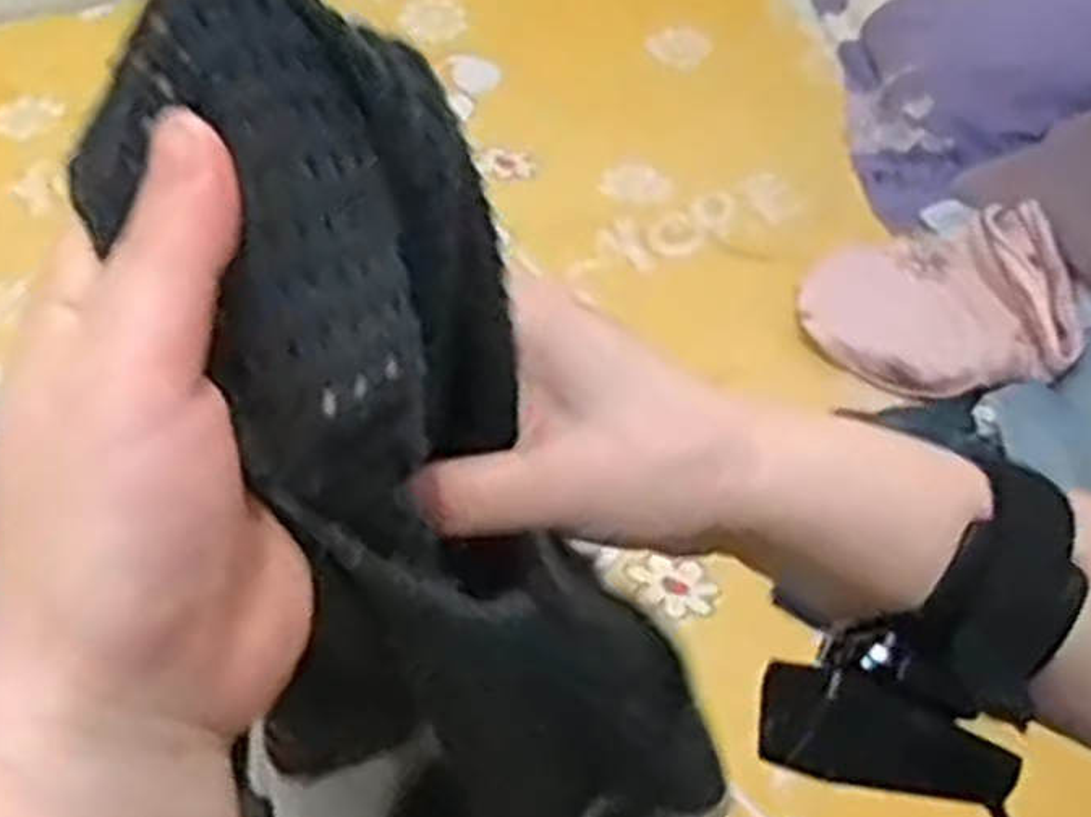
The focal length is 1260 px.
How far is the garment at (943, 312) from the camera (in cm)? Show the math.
Opposite edges: (813, 344), (1069, 269)
Actual span ≈ 25.7 cm
Span in pixels = √((1069 − 813)² + (344 − 269)²) = 267 px
Distance from the camera = focal length × actual span ÷ span in pixels = 1260 × 25.7 ÷ 267 = 121.3 cm
